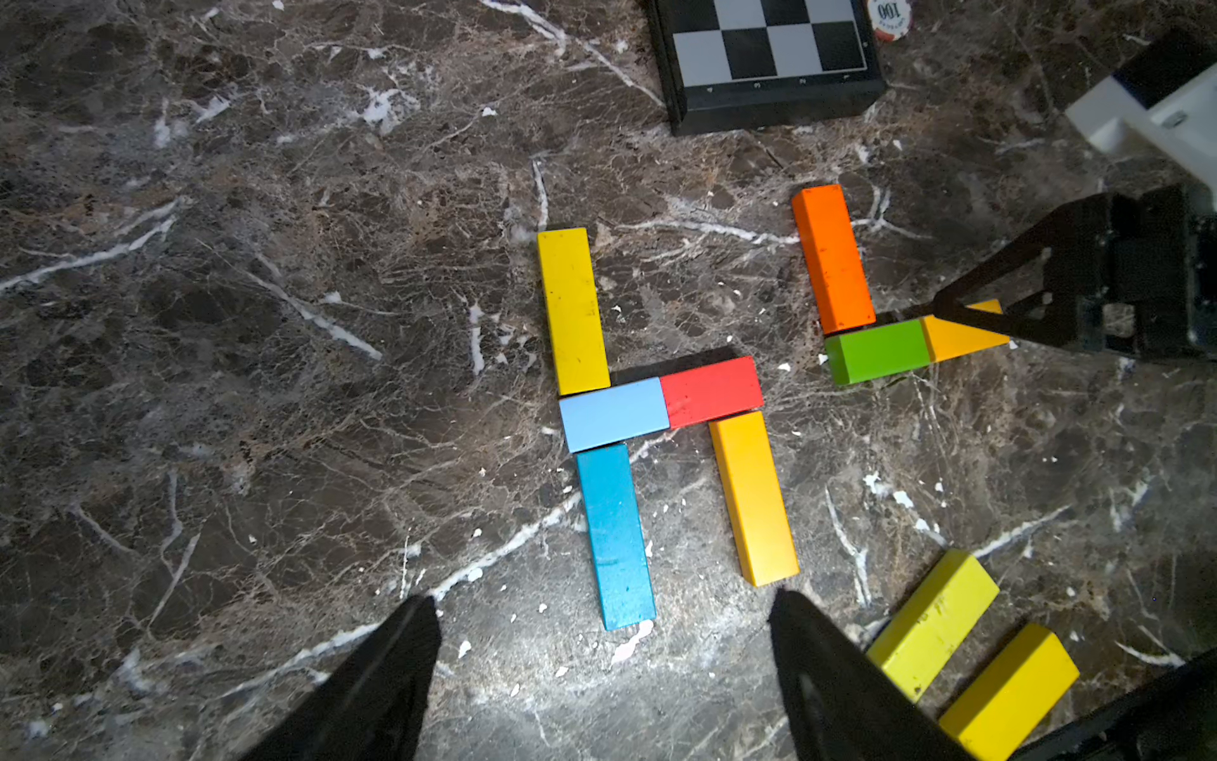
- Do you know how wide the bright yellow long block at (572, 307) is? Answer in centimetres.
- 2.9 cm
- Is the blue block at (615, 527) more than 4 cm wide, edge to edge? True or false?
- false
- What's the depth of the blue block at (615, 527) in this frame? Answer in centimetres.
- 23.6 cm
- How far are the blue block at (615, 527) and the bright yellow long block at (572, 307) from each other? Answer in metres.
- 0.118 m
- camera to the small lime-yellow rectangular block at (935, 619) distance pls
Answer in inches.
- 10.1 in
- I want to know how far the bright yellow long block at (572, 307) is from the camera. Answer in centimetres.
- 24.7 cm
